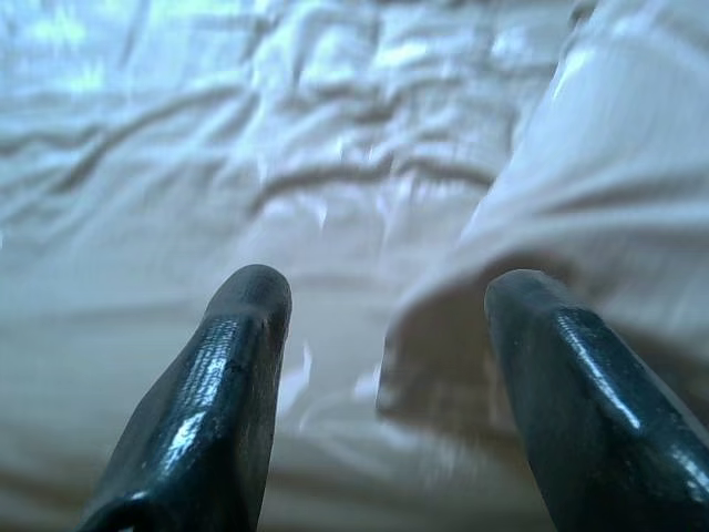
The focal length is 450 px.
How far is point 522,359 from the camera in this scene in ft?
0.284

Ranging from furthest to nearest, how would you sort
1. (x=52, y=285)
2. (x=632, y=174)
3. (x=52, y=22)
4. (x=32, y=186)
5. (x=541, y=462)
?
1. (x=52, y=22)
2. (x=32, y=186)
3. (x=52, y=285)
4. (x=632, y=174)
5. (x=541, y=462)

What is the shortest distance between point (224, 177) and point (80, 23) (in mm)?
324

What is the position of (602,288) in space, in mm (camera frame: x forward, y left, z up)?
(253, -138, -13)

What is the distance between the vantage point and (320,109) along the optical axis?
0.472 metres

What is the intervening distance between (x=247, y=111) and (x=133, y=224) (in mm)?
169

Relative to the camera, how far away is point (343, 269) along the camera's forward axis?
0.378 meters

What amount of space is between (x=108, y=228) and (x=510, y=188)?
337mm

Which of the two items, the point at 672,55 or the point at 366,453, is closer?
the point at 366,453

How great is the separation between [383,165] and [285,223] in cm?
11.4

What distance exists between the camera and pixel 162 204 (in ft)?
1.324

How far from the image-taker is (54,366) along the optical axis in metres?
0.323

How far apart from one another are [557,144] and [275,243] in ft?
0.786

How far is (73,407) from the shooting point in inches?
12.15

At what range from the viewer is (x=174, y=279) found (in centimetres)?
36.5

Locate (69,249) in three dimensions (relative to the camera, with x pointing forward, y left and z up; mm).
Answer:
(376, 245, 14)

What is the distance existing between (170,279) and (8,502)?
7.03 inches

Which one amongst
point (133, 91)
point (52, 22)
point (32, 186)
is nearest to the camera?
point (32, 186)

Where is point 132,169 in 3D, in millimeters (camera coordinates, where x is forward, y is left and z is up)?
(425, 216, 93)

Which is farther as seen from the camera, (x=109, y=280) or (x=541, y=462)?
(x=109, y=280)

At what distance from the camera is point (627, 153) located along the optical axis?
0.304 metres

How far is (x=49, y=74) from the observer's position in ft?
1.611

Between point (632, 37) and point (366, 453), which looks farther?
point (632, 37)
